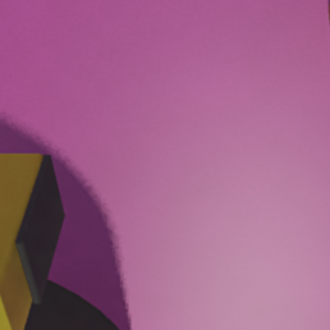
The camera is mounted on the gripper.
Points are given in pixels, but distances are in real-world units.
Prompt: For the log: distance between point (316, 97) and point (283, 101)?
Response: Around 0.8 centimetres.

Prompt: How much depth separates point (189, 152) from point (200, 307)?
Response: I'd say 3.8 centimetres.

Prompt: camera to point (316, 97) distance pls
Response: Point (316, 97) sits about 18.5 centimetres away.

